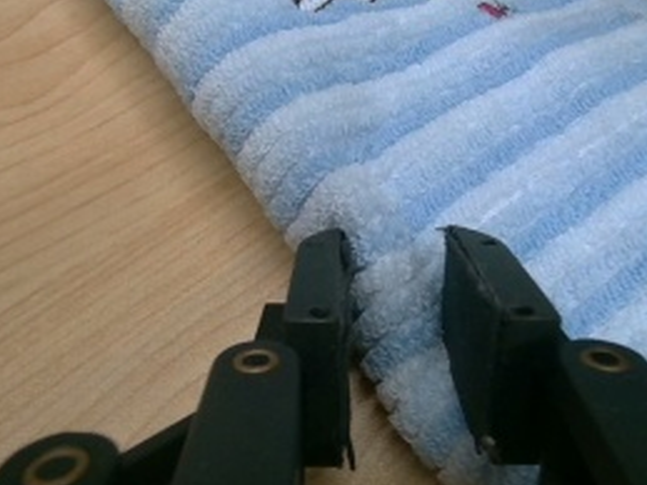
<question>Point to the towel. (Use "NOT_FOUND" if it's out of view.)</question>
<answer>column 560, row 106</answer>
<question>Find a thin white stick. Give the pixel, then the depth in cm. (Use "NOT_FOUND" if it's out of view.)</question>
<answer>NOT_FOUND</answer>
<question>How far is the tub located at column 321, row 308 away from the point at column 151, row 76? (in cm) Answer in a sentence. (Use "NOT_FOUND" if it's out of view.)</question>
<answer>NOT_FOUND</answer>
